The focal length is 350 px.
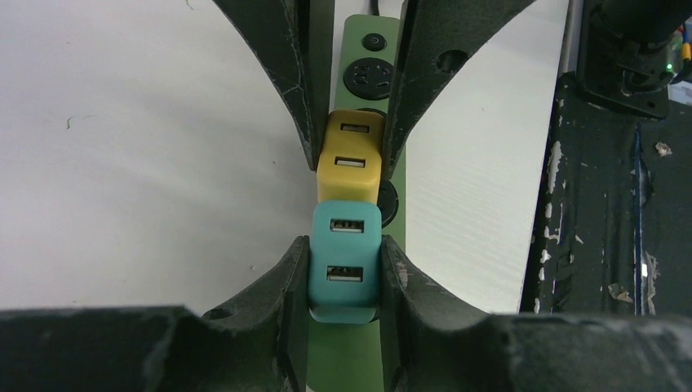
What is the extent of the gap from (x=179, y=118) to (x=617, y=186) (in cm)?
30.9

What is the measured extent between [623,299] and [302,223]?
199mm

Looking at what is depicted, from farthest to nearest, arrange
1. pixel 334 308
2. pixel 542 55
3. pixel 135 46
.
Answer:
pixel 542 55, pixel 135 46, pixel 334 308

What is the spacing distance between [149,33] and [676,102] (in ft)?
1.402

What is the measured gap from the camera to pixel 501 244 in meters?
0.221

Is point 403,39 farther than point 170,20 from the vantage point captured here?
No

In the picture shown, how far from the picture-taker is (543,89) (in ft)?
0.937

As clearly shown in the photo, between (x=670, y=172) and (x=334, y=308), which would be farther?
(x=670, y=172)

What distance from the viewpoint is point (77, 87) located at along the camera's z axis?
24.0cm

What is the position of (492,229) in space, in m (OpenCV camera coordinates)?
(0.090, 0.021, 0.225)

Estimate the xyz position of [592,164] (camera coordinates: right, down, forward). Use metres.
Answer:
(0.176, -0.024, 0.256)

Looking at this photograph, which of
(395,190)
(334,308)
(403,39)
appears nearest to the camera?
(403,39)

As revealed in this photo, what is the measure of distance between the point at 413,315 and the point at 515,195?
19.7 cm

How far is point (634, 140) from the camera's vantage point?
0.880 ft

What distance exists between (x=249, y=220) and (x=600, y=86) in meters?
0.290

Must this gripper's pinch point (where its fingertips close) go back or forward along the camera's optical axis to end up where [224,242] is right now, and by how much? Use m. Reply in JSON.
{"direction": "forward", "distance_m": 0.054}

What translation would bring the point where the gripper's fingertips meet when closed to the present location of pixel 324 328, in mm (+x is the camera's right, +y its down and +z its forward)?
(-10, 38, 3)

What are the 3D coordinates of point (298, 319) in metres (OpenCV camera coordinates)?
(-0.013, 0.030, 0.087)

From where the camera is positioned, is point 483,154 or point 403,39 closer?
point 403,39

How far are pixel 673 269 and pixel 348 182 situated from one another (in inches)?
8.95

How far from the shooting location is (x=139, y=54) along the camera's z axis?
0.258 metres

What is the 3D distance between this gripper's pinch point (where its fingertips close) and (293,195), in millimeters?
82

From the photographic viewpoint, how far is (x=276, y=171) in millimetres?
227

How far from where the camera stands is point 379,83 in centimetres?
22.3

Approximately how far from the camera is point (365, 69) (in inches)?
9.05

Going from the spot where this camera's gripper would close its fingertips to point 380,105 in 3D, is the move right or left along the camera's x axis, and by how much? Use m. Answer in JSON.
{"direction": "right", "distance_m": 0.020}

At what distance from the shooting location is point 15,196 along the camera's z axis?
20.2 cm
